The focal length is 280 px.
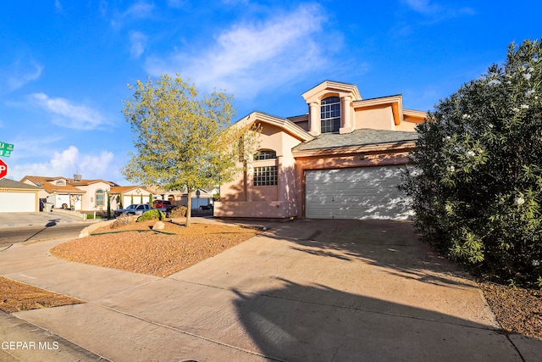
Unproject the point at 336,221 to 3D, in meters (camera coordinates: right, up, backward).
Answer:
(3.03, -1.88, -12.85)

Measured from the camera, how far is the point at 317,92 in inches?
706

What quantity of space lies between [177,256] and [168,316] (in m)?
3.64

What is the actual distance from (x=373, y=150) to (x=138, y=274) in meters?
11.0

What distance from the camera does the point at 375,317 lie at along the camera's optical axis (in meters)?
4.18

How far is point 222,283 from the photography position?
5.91 m

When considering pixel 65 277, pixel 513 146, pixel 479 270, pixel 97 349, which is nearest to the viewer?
pixel 97 349

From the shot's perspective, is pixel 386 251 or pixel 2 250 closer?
pixel 386 251

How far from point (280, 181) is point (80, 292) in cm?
964

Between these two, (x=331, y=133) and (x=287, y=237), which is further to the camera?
(x=331, y=133)

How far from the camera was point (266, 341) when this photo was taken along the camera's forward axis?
144 inches

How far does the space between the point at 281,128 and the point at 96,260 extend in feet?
31.9

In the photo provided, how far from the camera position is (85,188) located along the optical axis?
44.4 meters

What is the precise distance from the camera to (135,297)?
5348 mm

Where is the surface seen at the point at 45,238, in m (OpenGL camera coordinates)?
(-11.56, -2.95, -14.23)

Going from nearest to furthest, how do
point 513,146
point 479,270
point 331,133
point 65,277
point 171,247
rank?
point 513,146, point 479,270, point 65,277, point 171,247, point 331,133

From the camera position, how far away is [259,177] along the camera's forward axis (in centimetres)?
1501

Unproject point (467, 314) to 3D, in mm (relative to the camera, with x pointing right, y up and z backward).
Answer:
(2904, -1982, -4117)

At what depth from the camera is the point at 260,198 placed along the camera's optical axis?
1479 centimetres

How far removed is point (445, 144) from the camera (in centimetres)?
534

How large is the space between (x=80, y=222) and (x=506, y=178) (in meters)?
29.0

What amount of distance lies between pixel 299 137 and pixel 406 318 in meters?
12.6
